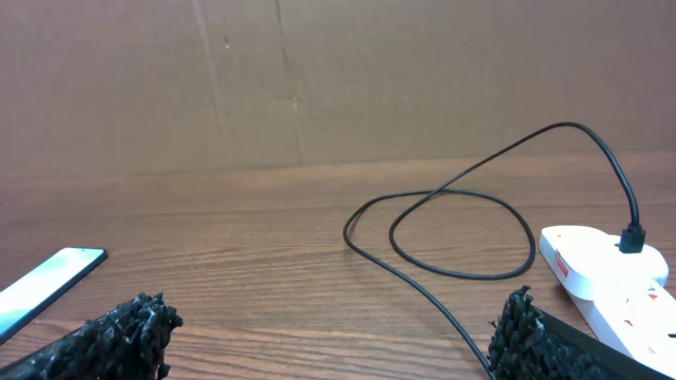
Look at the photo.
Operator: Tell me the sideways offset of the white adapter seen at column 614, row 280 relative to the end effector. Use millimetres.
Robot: It comes to 217 mm to the right.
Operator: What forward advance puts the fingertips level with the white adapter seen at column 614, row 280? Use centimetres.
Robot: I'd say 14.1 cm.
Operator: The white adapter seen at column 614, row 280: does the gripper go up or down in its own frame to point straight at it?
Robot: It's down.
